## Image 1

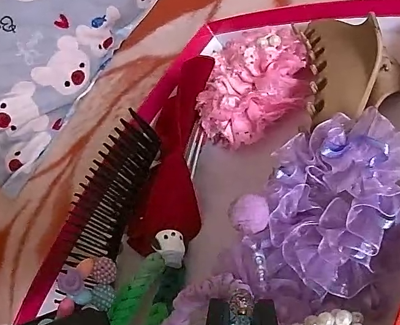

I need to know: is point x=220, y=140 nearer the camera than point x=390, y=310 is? no
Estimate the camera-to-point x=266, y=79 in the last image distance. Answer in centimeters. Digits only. 22.0
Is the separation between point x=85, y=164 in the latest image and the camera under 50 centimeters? yes
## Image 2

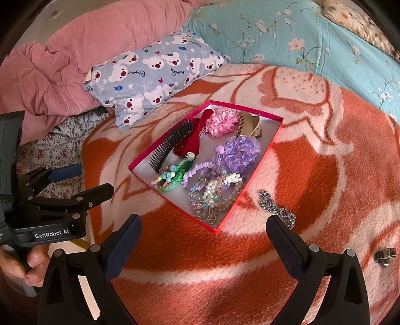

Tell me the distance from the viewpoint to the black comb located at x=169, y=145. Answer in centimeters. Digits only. 32.3
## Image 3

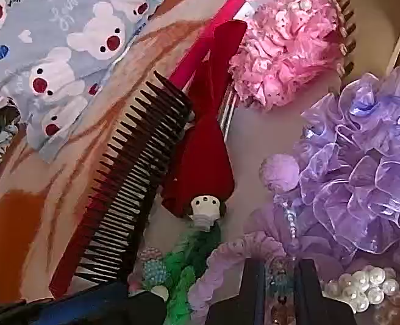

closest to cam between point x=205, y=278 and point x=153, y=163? point x=205, y=278
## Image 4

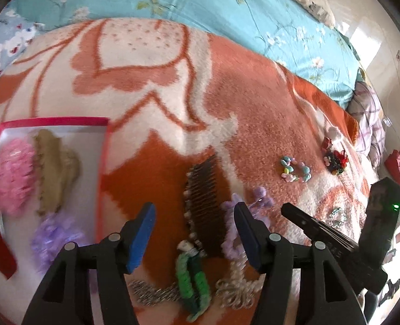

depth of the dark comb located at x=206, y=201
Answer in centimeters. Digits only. 18.7
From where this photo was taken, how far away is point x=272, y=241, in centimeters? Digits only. 7.1
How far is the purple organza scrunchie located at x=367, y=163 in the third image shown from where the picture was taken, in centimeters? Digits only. 13.7
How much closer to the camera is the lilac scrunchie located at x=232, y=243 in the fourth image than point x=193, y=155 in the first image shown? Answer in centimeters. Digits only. 9.3
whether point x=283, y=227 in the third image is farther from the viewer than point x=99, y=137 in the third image no
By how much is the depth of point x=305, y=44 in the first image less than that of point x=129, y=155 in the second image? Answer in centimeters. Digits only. 12.9
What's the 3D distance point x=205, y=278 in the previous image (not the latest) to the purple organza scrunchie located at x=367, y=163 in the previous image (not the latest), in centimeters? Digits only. 8.6
